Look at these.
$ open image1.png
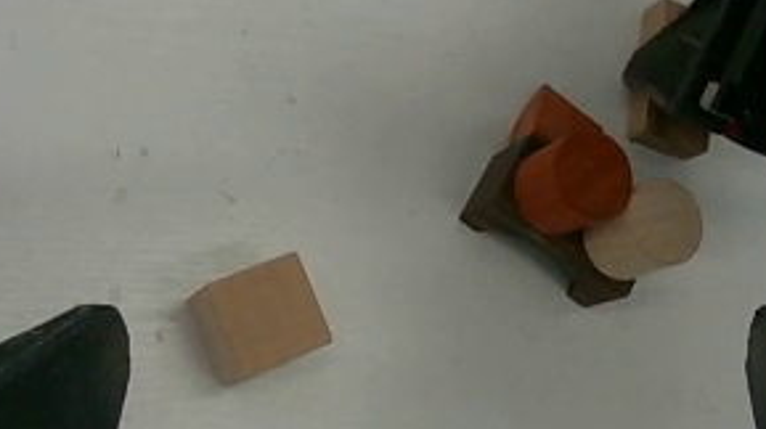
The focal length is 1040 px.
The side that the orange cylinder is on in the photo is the right.
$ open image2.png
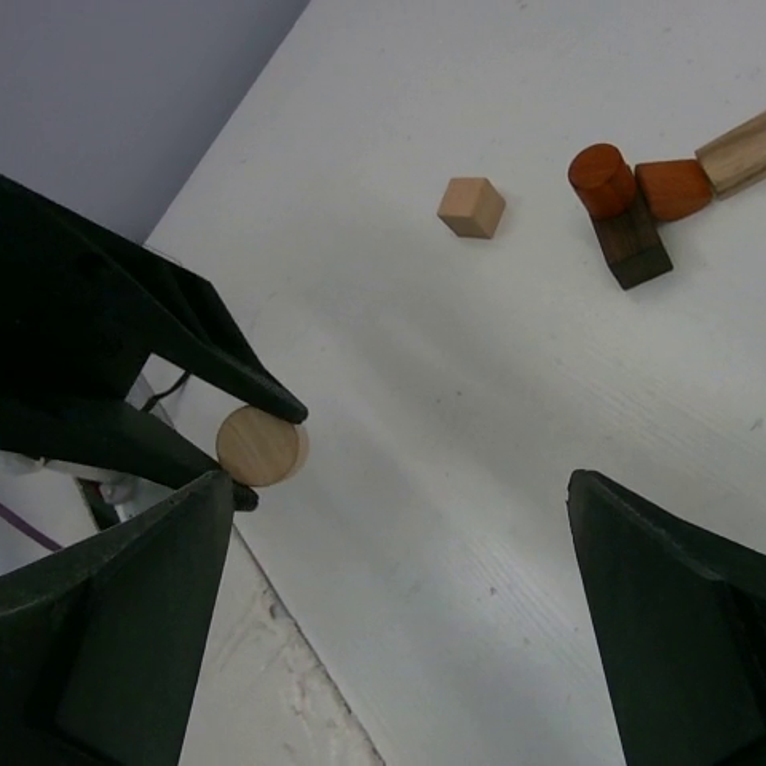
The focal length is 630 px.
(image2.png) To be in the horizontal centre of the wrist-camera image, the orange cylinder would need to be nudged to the left.
